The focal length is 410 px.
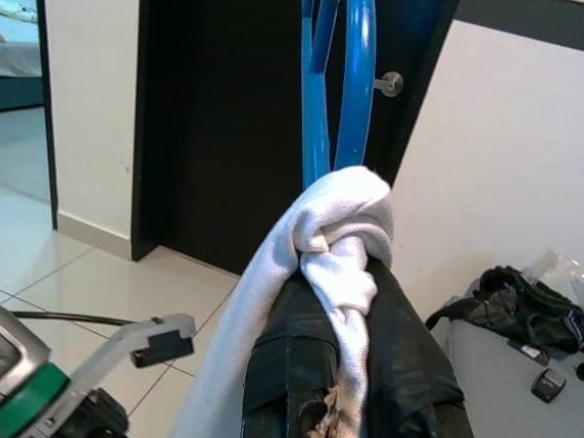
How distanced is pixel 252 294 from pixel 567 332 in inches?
43.28

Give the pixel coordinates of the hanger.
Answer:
(357, 86)

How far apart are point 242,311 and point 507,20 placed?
3.488 ft

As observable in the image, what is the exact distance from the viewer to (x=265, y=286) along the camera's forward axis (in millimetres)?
79

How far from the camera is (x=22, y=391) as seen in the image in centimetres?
24.7

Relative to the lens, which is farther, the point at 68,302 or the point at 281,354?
the point at 68,302

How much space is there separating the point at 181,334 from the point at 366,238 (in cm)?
24.2

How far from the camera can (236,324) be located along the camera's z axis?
0.09 metres

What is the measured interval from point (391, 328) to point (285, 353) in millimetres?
19

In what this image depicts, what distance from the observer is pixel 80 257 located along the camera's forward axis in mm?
1464

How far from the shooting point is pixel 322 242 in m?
0.08

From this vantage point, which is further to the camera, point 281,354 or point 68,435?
point 68,435

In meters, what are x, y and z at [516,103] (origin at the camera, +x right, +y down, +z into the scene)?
(0.522, -0.269, 0.950)

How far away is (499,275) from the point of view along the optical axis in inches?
40.93

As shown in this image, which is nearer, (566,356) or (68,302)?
(566,356)

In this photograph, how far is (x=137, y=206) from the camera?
4.634ft

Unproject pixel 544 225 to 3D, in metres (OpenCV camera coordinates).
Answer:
(0.633, 0.015, 1.020)

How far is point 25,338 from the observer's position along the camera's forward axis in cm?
25.9
